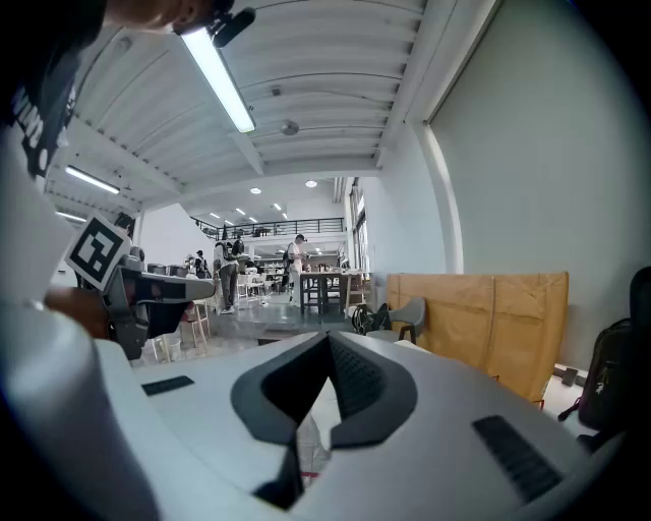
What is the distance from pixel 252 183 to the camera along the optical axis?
2.40 meters

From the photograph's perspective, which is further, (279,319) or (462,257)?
(279,319)

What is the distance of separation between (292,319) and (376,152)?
10.111 ft

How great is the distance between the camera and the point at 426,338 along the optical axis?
3.867 feet

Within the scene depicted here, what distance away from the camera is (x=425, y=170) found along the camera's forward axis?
1174 mm

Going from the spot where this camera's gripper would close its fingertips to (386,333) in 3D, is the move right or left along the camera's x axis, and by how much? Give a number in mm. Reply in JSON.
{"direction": "right", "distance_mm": 587}

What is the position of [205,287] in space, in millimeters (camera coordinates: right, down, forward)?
(-166, 43, 176)

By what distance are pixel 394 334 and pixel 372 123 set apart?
2.52 metres

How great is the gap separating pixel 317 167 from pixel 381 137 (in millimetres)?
1073

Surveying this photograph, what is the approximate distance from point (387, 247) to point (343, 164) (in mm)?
1534

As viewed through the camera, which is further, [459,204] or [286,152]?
[286,152]

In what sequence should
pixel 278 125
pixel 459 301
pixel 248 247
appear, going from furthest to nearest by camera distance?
pixel 248 247 > pixel 278 125 > pixel 459 301

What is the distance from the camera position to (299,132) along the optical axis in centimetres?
171.7

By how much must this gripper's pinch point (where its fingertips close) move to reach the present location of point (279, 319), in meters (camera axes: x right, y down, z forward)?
(-0.829, 1.047, 2.383)

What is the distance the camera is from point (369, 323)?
6.237ft

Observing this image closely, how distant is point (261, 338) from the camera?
6.540 feet

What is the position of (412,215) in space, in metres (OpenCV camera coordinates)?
(0.929, -0.442, 1.524)

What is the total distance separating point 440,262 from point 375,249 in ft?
6.03

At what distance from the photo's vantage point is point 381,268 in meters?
2.63

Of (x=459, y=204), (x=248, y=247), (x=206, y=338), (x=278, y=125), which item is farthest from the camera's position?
(x=248, y=247)

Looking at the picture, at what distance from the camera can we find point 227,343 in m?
1.93

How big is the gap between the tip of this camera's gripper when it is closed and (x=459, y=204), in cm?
156.1

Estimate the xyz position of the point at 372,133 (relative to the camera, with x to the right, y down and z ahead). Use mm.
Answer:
(640, -1719, 1785)

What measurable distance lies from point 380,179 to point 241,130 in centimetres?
213.4

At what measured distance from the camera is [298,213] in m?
5.90

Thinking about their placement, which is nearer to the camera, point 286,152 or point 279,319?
point 286,152

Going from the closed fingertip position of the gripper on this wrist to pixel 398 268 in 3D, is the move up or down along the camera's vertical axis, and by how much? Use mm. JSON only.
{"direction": "down", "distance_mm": 116}
